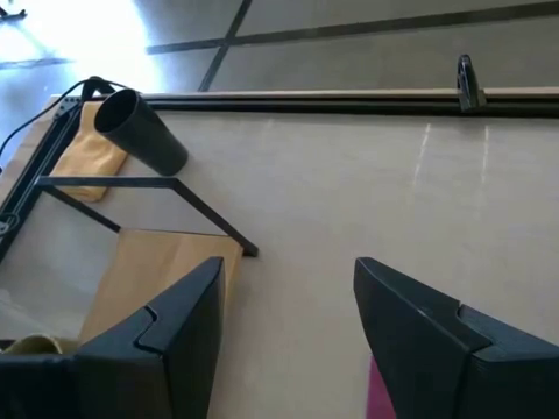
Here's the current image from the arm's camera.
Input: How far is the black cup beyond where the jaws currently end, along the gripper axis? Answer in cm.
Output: About 40.4 centimetres
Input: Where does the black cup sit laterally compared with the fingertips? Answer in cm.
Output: Left 18.5 centimetres
